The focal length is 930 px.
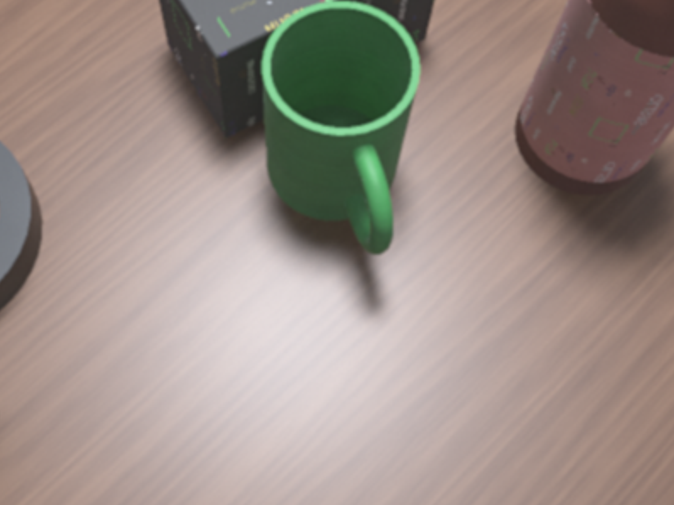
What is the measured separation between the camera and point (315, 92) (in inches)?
18.21

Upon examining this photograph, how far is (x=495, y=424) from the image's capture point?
0.425 meters

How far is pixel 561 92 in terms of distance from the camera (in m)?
0.413

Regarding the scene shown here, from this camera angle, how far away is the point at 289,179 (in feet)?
1.419

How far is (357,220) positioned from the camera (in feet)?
1.414

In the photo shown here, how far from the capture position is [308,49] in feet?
1.396

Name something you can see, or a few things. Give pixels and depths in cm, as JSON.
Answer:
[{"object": "mug", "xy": [338, 88], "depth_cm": 46.2}, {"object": "bottle", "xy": [659, 9], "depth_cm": 34.0}]

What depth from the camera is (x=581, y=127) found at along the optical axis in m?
0.419

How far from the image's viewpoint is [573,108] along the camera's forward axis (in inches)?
16.26
